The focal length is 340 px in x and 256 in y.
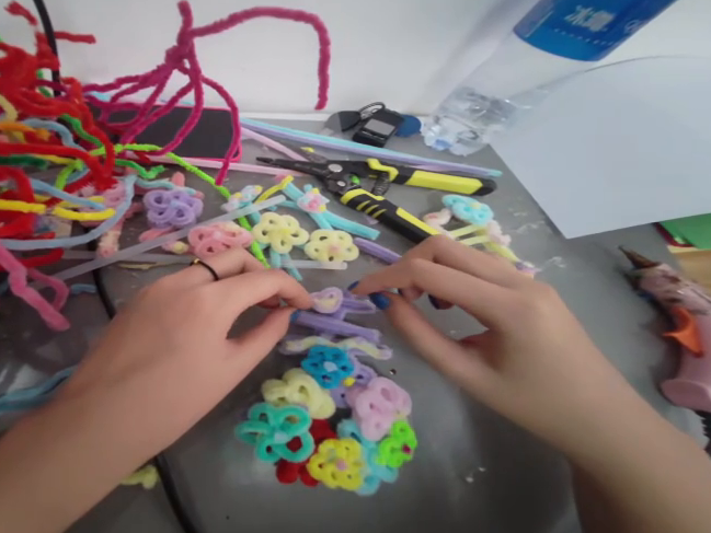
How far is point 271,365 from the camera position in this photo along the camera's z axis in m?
0.22

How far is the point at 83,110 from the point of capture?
124 millimetres

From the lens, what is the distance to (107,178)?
0.507ft

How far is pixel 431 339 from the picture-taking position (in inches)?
7.58

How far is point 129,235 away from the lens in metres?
0.20

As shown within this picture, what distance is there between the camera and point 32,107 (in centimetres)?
8.8

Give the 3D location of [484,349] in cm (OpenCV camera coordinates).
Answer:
(5.1, 4.7, 18.9)

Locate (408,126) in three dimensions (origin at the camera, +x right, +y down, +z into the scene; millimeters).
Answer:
(49, -184, 356)

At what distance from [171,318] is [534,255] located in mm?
300

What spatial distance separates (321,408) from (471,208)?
220mm

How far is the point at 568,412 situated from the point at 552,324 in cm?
4.6

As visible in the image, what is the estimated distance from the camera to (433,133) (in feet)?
1.19

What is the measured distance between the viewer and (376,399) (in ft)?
0.71

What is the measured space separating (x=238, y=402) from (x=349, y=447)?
6.2cm

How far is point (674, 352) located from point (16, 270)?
441 millimetres

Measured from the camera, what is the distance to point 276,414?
0.607ft

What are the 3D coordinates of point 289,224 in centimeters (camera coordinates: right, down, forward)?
(-4.7, -3.9, 24.3)
